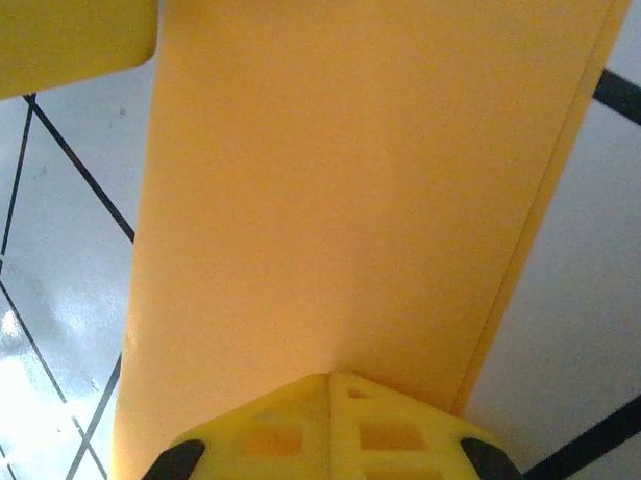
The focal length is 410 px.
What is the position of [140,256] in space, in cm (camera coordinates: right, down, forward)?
(-5.8, 0.5, 13.2)

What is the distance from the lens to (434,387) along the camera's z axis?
80 mm

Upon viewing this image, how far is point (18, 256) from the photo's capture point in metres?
0.19

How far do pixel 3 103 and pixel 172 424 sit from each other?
157mm

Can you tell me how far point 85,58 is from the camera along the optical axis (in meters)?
0.07

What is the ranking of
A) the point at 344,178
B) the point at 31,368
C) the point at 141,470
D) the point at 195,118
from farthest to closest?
the point at 31,368
the point at 141,470
the point at 195,118
the point at 344,178

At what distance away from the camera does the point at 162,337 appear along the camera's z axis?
0.13 metres

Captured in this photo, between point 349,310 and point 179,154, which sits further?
point 179,154

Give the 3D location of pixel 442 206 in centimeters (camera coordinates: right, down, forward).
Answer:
(2.2, -0.6, 7.5)

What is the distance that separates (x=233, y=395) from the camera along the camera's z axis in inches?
4.48

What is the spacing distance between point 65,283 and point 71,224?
27mm

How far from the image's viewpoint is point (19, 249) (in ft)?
0.62

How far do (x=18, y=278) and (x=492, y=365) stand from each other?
0.21 metres

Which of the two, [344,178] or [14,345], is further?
[14,345]

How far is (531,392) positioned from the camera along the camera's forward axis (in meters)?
0.07

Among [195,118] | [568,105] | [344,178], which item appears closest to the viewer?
[568,105]

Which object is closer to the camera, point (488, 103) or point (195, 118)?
point (488, 103)

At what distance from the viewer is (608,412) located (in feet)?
0.21

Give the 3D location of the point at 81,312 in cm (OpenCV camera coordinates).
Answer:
(-9.4, 2.9, 16.1)

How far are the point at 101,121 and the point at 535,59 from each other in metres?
0.13

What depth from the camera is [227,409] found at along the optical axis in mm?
116

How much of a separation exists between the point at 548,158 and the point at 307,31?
5.5 centimetres

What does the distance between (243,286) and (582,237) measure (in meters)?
0.07
